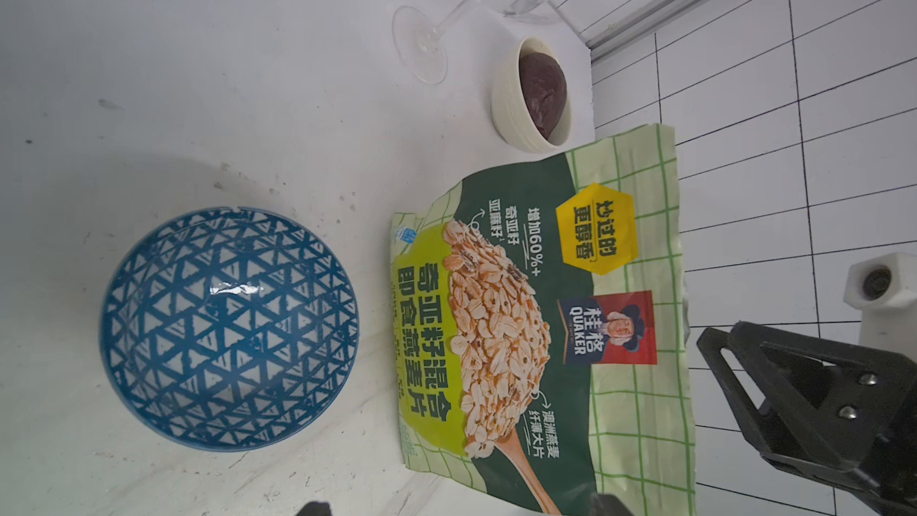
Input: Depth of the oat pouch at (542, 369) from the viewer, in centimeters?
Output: 22.8 cm
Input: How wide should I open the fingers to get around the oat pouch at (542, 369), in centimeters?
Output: 18.4 cm
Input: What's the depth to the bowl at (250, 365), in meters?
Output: 0.192 m
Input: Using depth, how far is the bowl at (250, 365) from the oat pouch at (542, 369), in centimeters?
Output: 16.8 cm
